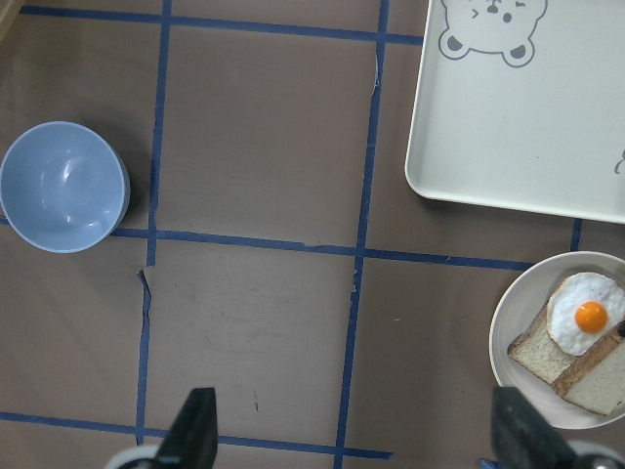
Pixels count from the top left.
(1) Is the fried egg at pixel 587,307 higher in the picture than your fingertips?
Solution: Yes.
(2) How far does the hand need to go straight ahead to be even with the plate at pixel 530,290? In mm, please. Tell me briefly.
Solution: Approx. 350 millimeters.
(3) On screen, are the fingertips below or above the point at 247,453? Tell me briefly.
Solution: The fingertips appear above the point at 247,453 in the image.
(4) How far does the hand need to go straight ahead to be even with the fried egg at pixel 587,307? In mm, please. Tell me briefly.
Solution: Approx. 322 millimeters.
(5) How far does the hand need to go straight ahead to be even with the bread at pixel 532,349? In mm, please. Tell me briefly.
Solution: Approx. 333 millimeters.
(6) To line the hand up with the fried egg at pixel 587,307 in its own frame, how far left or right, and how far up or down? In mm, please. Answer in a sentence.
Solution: Move 276 millimeters to the right and 55 millimeters down.
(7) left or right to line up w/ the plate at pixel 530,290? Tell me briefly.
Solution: The plate at pixel 530,290? right.
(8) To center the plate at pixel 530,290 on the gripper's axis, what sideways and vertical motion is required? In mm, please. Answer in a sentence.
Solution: To center the plate at pixel 530,290 on the tool axis, the gripper moves 228 millimeters to the right and 43 millimeters down.
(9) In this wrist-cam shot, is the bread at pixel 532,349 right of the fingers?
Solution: yes
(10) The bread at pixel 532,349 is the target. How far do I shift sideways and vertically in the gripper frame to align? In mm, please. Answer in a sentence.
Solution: The sideways and vertical offset from the gripper's axis to the bread at pixel 532,349 is 226 millimeters to the right and 106 millimeters down.
